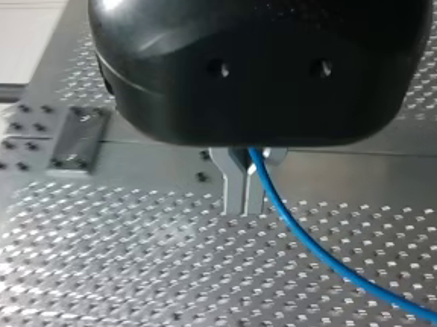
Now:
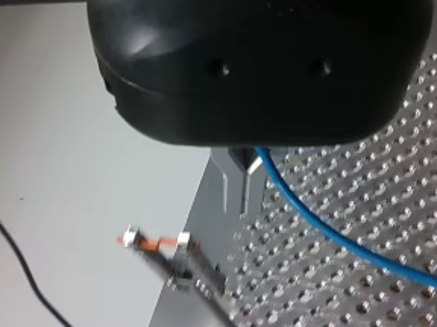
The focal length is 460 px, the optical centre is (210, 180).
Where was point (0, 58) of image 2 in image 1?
out of view
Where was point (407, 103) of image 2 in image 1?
[104, 240]
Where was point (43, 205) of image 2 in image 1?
out of view
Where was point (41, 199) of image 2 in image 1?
out of view
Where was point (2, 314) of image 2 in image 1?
out of view
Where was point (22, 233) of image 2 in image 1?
out of view
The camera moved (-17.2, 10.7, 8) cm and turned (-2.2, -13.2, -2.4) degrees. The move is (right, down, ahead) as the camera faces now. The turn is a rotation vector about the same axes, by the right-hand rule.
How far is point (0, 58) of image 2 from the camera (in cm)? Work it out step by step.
Match in image 1: out of view, so can't triangulate
Depth by eye ≈ 182.3 cm
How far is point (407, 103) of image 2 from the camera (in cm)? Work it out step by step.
Match in image 1: (104, 240)
Lens distortion: small
Corrected for the turn = (104, 240) rotated by (2.2, 13.2, 2.4) degrees = (210, 219)
Disparity in x = 210 - 407 = -197 px
Pixels from centre = 210 - 210 = 0 px
Depth = (focal length · move right - pixels from centre · move ahead) / disparity = (460 · (-17.2) - 0 · 8) / (-197) = (-7912 - 0) / (-197) = -7912 / (-197) = 40.2 cm
